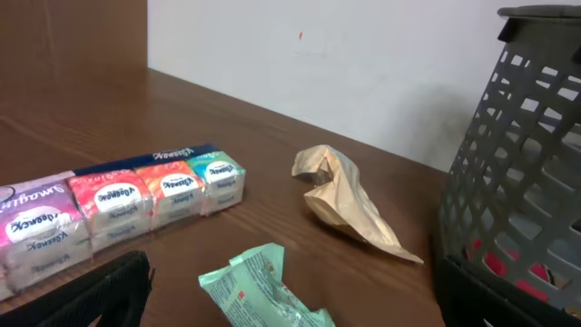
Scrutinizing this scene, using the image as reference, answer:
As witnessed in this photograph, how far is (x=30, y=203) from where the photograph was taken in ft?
0.752

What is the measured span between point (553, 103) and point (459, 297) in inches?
7.78

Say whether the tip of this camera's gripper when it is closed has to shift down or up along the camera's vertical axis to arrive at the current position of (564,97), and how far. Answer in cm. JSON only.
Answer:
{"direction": "up", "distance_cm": 7.8}

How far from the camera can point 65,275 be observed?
0.246m

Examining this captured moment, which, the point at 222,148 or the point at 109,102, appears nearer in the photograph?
the point at 222,148

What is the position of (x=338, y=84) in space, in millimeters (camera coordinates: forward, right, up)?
(586, 91, 159)

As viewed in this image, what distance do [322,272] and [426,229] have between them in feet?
0.629

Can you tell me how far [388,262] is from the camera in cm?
34.7

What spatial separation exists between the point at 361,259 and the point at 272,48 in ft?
1.457

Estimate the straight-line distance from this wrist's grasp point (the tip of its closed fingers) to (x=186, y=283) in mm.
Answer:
210

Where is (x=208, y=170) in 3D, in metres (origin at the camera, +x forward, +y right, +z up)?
(0.326, -0.093, -0.007)

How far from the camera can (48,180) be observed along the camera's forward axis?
25.5cm

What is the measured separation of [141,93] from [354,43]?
0.425 metres

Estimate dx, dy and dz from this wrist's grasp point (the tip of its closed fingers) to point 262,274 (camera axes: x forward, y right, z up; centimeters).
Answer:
(14.7, -2.4, -5.7)

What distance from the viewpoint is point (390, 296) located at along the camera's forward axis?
0.307 m

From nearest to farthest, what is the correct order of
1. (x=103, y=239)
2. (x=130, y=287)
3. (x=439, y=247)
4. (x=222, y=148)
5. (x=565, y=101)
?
(x=130, y=287) → (x=565, y=101) → (x=103, y=239) → (x=439, y=247) → (x=222, y=148)

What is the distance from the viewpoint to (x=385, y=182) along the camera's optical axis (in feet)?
1.661

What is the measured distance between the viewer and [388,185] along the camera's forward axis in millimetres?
500

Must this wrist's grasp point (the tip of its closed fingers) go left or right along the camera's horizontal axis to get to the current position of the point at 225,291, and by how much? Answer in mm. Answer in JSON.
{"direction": "left", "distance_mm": 55}

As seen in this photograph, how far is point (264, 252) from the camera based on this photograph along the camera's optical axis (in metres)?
0.270

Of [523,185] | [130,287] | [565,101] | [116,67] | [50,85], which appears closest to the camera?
[130,287]

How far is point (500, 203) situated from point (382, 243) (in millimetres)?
147

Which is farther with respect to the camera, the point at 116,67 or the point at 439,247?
the point at 116,67

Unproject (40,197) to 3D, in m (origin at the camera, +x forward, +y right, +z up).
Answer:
(0.236, -0.204, -0.027)

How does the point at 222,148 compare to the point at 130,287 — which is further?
the point at 222,148

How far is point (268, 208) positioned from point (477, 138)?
0.257 metres

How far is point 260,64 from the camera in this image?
0.619m
